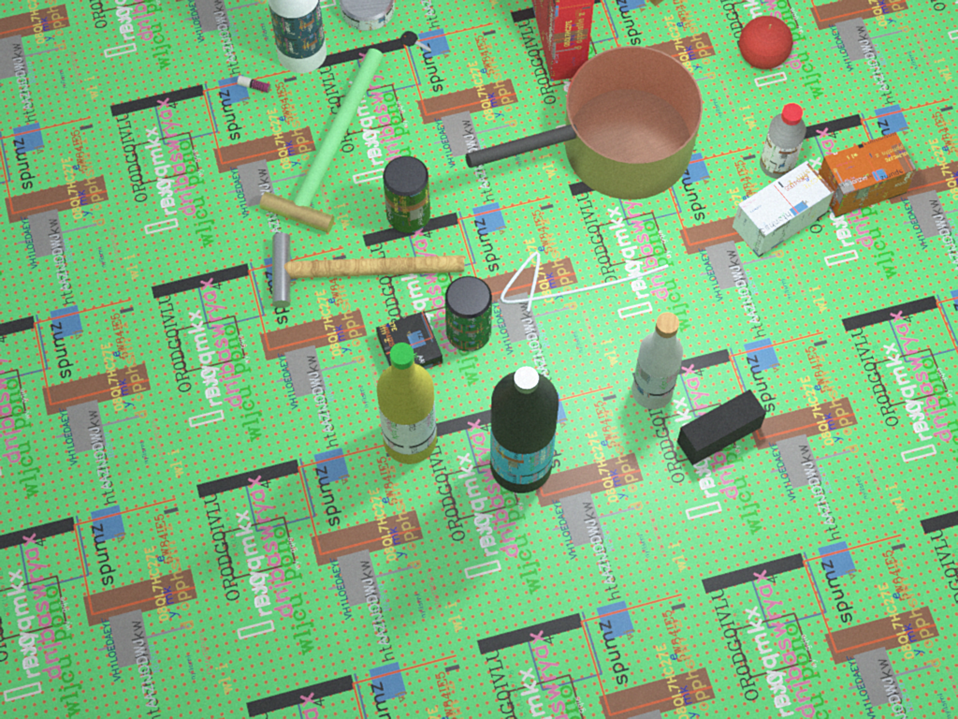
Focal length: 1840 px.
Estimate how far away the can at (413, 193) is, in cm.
265.8
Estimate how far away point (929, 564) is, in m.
2.535
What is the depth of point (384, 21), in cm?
287.1
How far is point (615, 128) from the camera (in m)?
2.806
